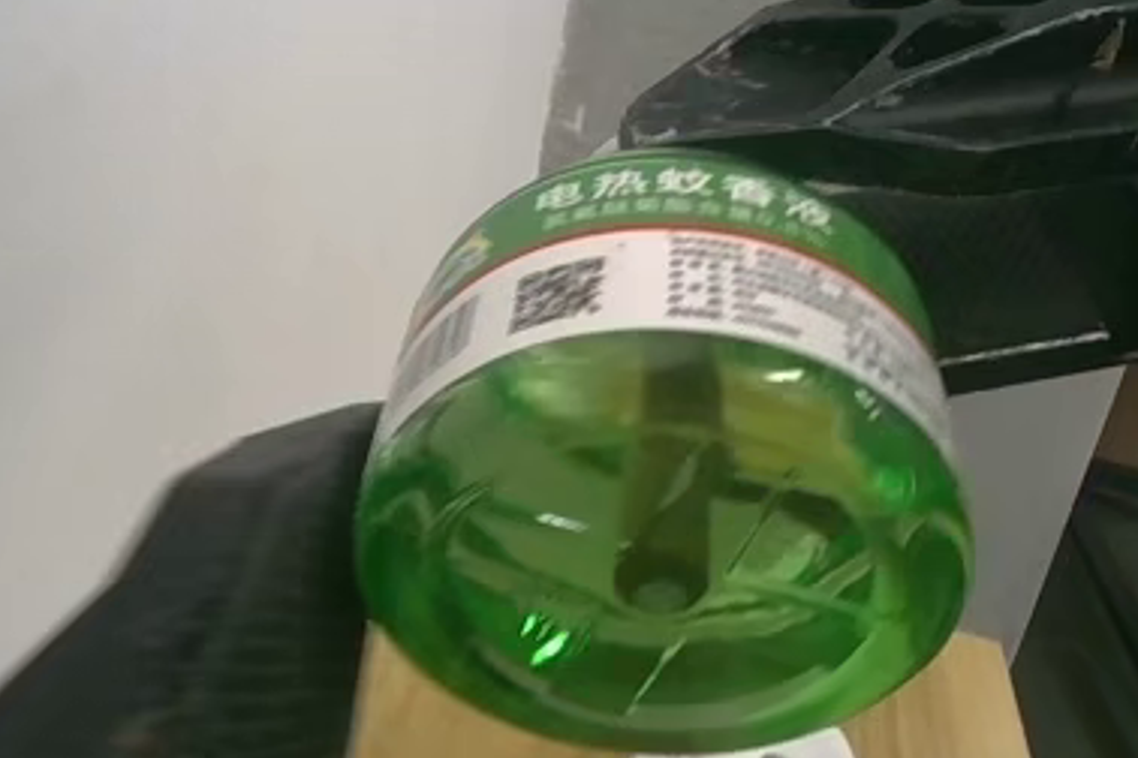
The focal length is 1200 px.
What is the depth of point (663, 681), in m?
0.09
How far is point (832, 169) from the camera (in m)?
0.10
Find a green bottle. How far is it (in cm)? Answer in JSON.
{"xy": [663, 521], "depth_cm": 8.5}
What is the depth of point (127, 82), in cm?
24.4
